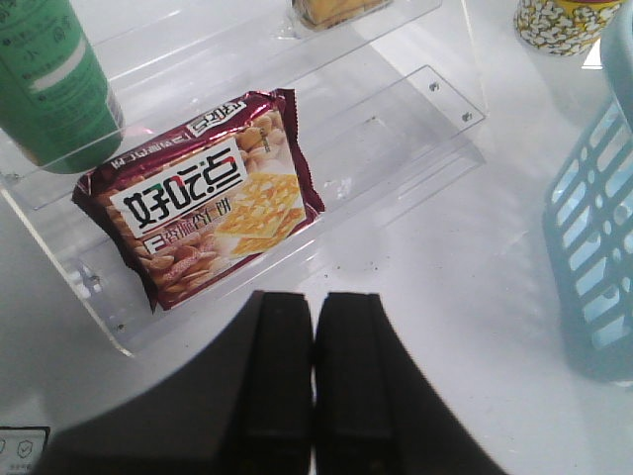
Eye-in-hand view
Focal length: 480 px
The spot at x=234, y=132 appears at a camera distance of 29.7cm.
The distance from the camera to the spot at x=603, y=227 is 31.5cm.
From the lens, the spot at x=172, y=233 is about 30.8cm away.
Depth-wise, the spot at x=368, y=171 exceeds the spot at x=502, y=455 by 10.9cm.
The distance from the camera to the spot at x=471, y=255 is 40.1cm.
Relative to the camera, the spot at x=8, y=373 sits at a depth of 34.6cm.
